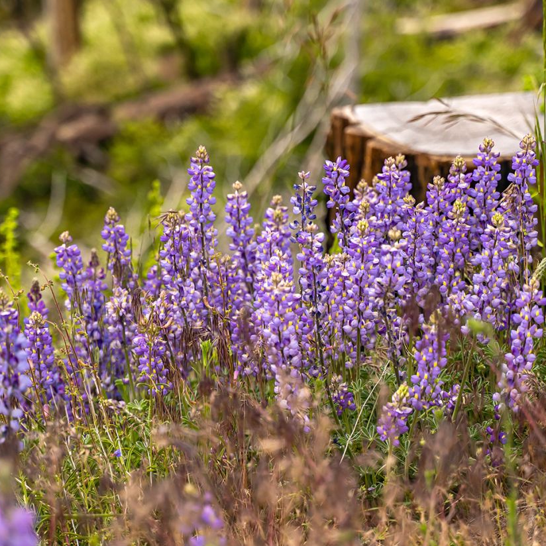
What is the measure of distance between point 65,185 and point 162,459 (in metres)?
6.81

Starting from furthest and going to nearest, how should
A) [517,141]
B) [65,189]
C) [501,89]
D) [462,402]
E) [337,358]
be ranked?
[65,189] > [501,89] > [517,141] > [337,358] > [462,402]

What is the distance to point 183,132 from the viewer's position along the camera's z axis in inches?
298

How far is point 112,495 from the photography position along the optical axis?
7.47ft

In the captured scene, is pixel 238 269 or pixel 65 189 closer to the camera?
pixel 238 269

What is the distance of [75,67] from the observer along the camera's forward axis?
959cm

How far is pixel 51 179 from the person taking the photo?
8.81 m

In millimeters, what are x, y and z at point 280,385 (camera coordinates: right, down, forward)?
(22, 320, 2182)

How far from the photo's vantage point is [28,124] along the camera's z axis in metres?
9.25

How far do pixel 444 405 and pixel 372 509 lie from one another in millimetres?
369

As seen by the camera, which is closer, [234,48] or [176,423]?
[176,423]

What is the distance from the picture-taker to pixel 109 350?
2.94 m

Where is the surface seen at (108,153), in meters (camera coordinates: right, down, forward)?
(-1.85, -1.34, 8.63)

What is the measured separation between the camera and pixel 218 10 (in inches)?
385

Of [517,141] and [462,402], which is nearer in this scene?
[462,402]

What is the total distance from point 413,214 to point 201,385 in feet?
3.05

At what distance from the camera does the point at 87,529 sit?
219 cm

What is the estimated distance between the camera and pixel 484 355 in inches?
87.5

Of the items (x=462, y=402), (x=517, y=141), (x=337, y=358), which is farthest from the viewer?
(x=517, y=141)

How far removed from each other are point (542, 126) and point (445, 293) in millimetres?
1510

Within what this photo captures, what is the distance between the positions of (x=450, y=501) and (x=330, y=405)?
0.48 metres

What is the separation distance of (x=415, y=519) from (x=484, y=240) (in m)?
0.86

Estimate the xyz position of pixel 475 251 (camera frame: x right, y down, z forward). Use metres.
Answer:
(0.77, -0.08, 2.90)
